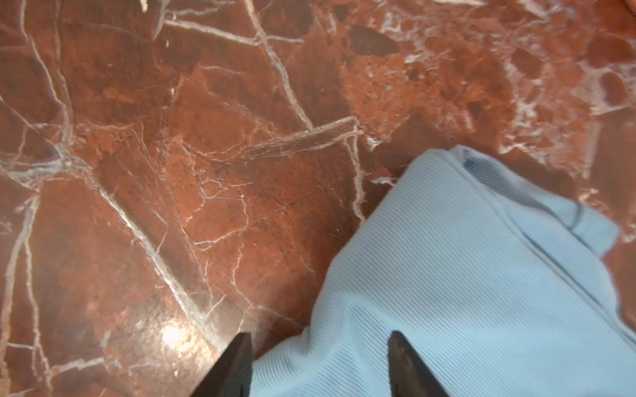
I want to know how far the spot at pixel (512, 297) is from the camera. Roughly is fine. Reply in plain English.
=> I'd say 13 cm.
what is distance of the spot at pixel (244, 367) to the camera
Roughly is fine. Reply in plain English.
=> Maybe 9 cm.
How far away from the viewer does the spot at pixel (206, 225) sit? Roughly is fine. Reply in plain English.
=> Around 15 cm.
So how far away from us is the spot at pixel (553, 108) in this picture? Roughly is fine. Reply in plain English.
=> I'd say 16 cm.
What is the depth value of the spot at pixel (172, 264)? Roughly is fine. Reply in plain English.
=> The depth is 15 cm.
Could you tell me how far apart the spot at pixel (512, 297) and the spot at pixel (98, 107) really are? Roughly is fine. Reply in plain English.
=> Straight line: 22 cm.
